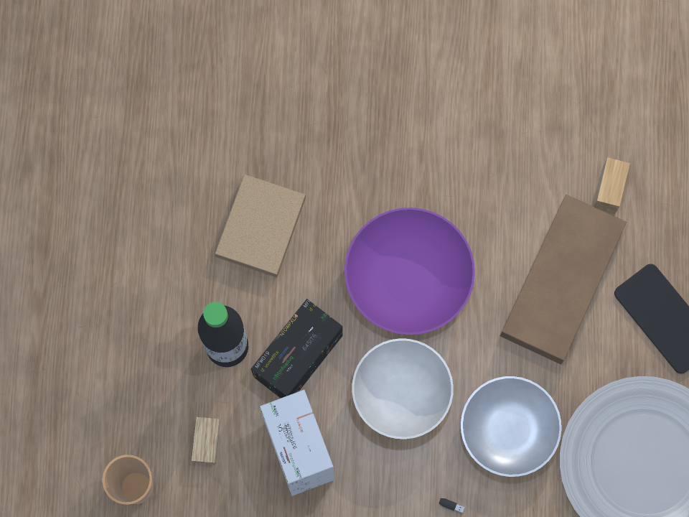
- How far from the camera would you say the bowl seen at 511,426 is? No need to be exact. Use a full sentence.
- The bowl seen at 511,426 lies at roughly 235 centimeters from the camera.
- For the log: distance between the block seen at 611,185 and the bowl seen at 511,426? No need to be exact. Use a full sentence.
- The block seen at 611,185 and the bowl seen at 511,426 are 37 centimeters apart.
- The block seen at 611,185 — depth? No need to be exact. Use a full sentence.
- The block seen at 611,185 sits 239 centimeters from the camera.
- If you measured straight from the spot at 593,442 to the box seen at 563,279 with a ruler, what would you get? No need to be exact. Use a full sentence.
- The distance separating the spot at 593,442 and the box seen at 563,279 is roughly 23 centimeters.
- Depth of the box seen at 563,279 from the viewer? No need to be exact. Use a full sentence.
- The range from the camera to the box seen at 563,279 is 236 centimeters.
- Roughly how far is the spot at 246,357 from the spot at 402,263 in the actual scene? No need to be exact. Use a full sentence.
- In the real scene, the spot at 246,357 and the spot at 402,263 are separated by 26 centimeters, point to point.
